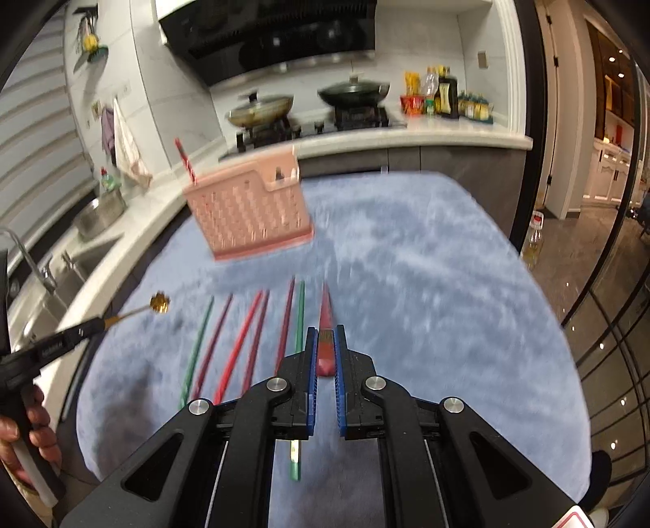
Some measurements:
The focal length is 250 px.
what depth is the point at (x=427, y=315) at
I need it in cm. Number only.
25.4
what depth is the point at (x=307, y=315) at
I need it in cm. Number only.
29.1
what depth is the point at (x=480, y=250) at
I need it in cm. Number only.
30.5
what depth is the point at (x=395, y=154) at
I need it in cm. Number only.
79.0
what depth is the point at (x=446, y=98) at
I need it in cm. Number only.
84.2
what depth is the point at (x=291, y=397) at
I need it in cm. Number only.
7.1
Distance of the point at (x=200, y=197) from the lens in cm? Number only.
34.2
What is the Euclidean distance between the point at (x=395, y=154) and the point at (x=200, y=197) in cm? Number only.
69.2
